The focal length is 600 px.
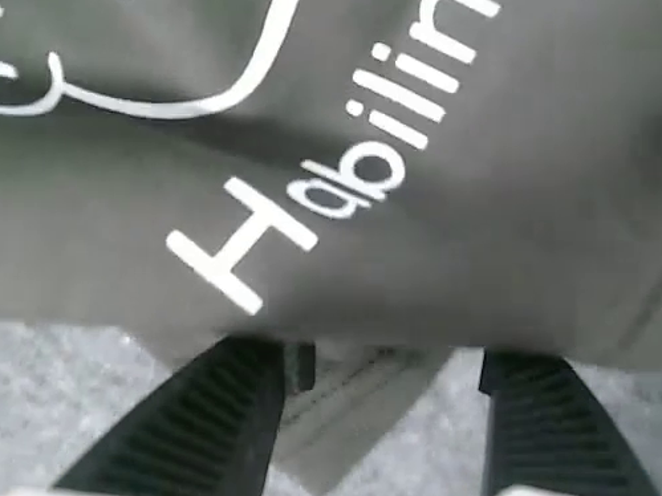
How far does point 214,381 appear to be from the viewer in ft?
0.349

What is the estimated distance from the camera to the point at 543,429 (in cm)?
9.4

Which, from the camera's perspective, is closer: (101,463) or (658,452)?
(101,463)

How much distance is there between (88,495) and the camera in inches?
3.05

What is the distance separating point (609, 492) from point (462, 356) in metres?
0.087

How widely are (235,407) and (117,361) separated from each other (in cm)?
8.1

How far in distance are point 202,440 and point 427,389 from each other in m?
0.080

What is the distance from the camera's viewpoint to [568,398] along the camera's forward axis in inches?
4.00

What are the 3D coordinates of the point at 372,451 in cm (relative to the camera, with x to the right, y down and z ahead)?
(1.2, 6.0, 18.3)

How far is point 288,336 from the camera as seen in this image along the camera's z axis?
0.127m

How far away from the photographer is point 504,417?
9.8 cm

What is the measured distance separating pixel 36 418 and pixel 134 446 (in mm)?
109

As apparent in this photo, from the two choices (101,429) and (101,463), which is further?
(101,429)

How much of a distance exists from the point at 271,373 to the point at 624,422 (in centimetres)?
11.6

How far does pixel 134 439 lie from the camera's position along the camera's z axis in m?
0.090

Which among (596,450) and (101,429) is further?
(101,429)

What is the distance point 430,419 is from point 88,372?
0.321 ft

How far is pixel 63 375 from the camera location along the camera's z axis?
6.79 inches

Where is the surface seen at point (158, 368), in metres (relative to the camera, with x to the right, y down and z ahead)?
(-0.048, 0.033, 0.171)

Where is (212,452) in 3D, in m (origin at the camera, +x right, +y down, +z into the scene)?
(-0.017, 0.030, 0.091)

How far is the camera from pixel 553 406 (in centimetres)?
9.9
